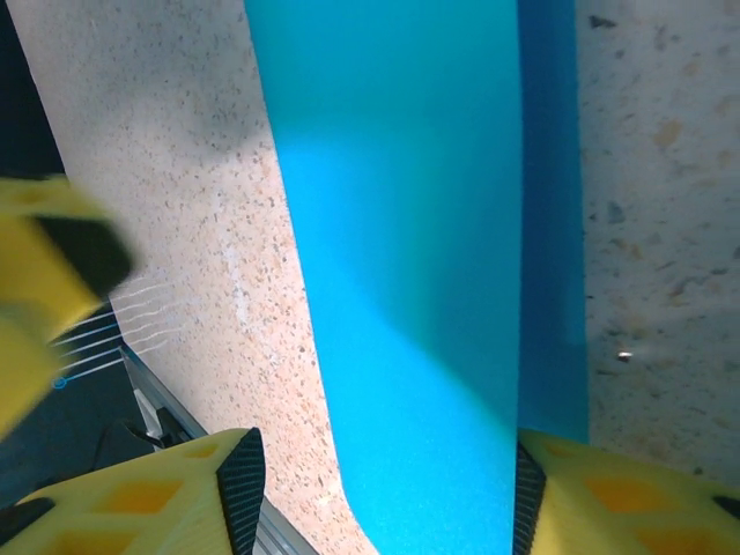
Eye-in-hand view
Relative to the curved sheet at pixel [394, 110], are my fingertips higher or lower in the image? lower
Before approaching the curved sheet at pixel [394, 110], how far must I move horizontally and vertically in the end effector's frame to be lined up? right: 0.4 cm, up: 6.2 cm
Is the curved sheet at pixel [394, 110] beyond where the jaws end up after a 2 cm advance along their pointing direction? yes
